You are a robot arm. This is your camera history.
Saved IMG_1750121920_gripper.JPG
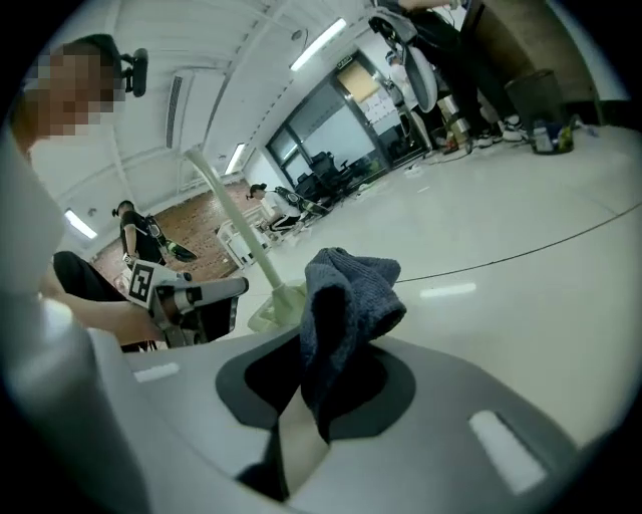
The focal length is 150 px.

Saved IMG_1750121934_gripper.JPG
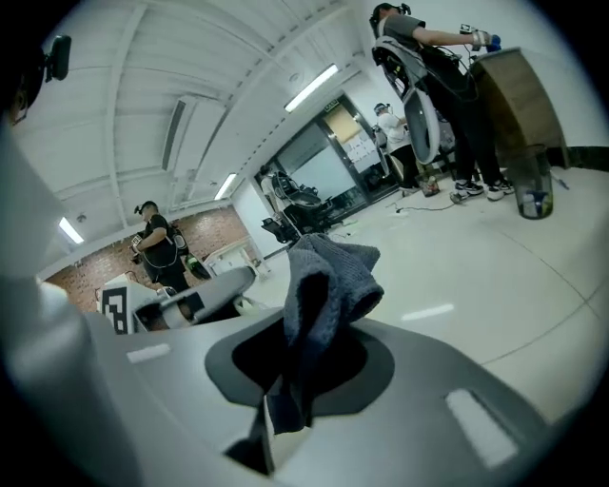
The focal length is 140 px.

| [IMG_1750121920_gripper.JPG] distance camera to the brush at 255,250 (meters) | 0.16 |
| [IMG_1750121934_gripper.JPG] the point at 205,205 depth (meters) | 4.06 |
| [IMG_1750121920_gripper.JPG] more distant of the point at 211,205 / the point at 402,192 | point at 211,205 |
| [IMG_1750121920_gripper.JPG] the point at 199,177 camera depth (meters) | 3.23 |
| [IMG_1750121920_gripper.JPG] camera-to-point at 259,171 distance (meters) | 4.24 |
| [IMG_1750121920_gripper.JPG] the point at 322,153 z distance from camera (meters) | 2.73 |
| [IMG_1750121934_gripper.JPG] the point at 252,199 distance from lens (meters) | 4.40 |
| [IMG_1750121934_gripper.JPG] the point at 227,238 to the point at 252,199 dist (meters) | 1.51 |
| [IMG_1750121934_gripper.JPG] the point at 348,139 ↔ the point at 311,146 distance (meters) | 0.95 |
